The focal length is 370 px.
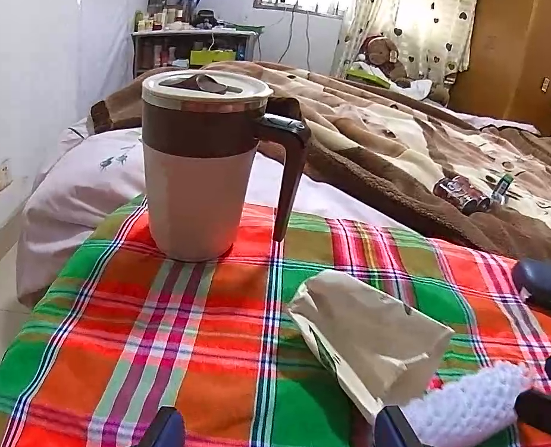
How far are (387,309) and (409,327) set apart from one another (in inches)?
0.63

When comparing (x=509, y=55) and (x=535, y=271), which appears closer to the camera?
(x=535, y=271)

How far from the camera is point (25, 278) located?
0.463 metres

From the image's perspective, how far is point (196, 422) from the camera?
0.157m

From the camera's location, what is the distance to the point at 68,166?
48.8 centimetres

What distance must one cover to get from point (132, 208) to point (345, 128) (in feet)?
2.098

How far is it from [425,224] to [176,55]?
2102 mm

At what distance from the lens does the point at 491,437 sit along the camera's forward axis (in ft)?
0.530

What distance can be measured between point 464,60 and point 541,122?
29.54 inches

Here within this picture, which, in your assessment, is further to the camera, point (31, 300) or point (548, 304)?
point (31, 300)

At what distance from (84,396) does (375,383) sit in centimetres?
15.9

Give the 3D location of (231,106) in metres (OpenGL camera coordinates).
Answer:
(-0.026, 0.072, -0.214)

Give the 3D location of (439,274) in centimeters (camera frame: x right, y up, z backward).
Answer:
(14.6, -4.0, -30.3)

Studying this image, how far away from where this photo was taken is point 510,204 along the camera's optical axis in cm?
72.3

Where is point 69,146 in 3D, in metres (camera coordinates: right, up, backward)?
(-0.402, 0.177, -0.642)

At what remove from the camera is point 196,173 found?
0.761 feet

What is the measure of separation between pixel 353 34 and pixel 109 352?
2.503 metres

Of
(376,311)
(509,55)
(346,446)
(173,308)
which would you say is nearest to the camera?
(346,446)

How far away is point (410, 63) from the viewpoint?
229.0cm

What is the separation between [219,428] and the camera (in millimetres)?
156

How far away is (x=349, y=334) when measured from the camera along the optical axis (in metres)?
0.196

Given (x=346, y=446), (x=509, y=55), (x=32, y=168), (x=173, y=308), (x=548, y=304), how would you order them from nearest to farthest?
(x=346, y=446)
(x=173, y=308)
(x=548, y=304)
(x=32, y=168)
(x=509, y=55)

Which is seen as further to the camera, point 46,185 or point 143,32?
point 143,32
